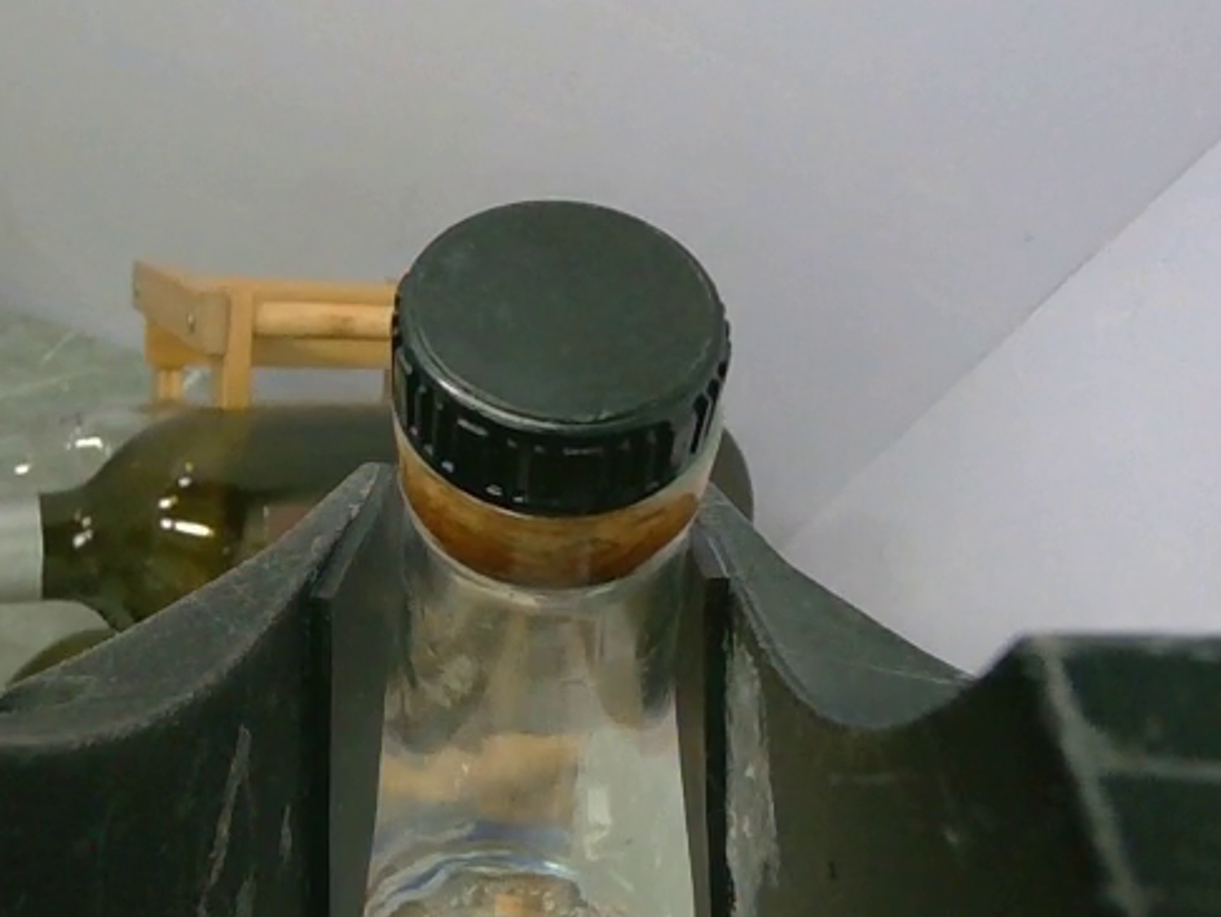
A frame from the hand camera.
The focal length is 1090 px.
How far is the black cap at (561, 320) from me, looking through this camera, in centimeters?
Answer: about 9.8 centimeters
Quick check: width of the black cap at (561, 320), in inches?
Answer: about 1.2 inches
